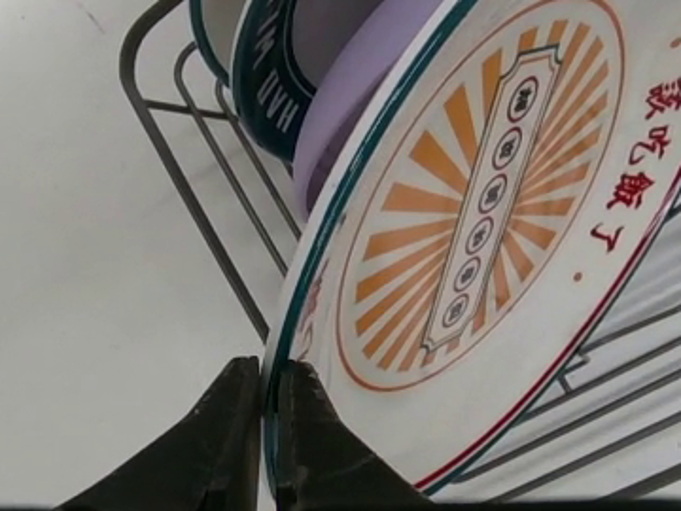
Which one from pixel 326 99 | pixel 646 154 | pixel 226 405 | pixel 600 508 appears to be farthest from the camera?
pixel 646 154

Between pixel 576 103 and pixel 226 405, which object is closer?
pixel 226 405

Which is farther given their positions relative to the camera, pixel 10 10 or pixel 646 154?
pixel 10 10

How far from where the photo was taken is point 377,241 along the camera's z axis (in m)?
0.18

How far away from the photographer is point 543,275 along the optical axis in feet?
0.86

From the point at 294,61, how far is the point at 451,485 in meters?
0.23

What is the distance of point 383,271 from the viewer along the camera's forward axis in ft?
0.63

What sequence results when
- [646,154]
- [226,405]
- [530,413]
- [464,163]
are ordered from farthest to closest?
1. [530,413]
2. [646,154]
3. [464,163]
4. [226,405]

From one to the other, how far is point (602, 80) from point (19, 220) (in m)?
0.35

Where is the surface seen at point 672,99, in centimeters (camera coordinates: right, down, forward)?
(10.7, -5.0, 24.7)

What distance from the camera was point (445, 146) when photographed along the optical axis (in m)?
0.18

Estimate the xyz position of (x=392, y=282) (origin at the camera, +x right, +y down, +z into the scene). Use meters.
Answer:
(0.014, 0.007, 0.197)

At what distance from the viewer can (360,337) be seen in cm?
19.5

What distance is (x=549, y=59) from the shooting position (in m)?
0.19

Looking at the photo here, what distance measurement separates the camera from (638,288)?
14.13 inches

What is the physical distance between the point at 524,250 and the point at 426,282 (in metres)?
0.05

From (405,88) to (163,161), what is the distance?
29.1 centimetres

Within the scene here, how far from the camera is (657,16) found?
21.5 centimetres

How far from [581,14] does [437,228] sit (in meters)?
0.06

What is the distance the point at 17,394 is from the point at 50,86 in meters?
0.19

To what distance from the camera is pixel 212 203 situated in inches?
16.13

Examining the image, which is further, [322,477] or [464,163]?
[464,163]

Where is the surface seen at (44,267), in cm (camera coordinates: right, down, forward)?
(-17.9, 0.7, 43.9)
